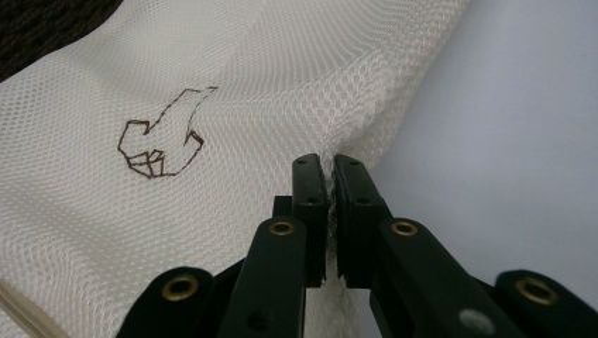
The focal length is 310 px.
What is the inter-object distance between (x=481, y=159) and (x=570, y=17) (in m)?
0.104

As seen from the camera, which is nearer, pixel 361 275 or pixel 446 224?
pixel 361 275

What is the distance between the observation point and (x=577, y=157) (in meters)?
0.130

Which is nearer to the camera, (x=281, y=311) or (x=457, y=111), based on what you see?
(x=281, y=311)

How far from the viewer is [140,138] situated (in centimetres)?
18.6

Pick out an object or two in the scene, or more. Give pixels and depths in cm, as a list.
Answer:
- drawing (158, 145): 17.9 cm

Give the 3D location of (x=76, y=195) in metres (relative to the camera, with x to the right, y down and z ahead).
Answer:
(-0.134, 0.016, 0.184)

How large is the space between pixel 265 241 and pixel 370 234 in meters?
0.026

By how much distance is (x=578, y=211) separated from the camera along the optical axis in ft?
0.394

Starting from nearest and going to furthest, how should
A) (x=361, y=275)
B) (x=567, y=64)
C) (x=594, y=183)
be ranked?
(x=361, y=275) → (x=594, y=183) → (x=567, y=64)

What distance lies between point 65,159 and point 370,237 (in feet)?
0.680

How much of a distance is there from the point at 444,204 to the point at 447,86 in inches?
2.72

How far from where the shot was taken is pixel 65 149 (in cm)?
19.9

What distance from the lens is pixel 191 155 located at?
16.9 cm

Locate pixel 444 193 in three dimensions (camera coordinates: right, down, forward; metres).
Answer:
(0.066, 0.011, 0.137)

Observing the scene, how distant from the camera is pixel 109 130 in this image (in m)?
0.196

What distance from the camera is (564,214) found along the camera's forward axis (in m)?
0.121

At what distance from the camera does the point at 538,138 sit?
0.138 metres
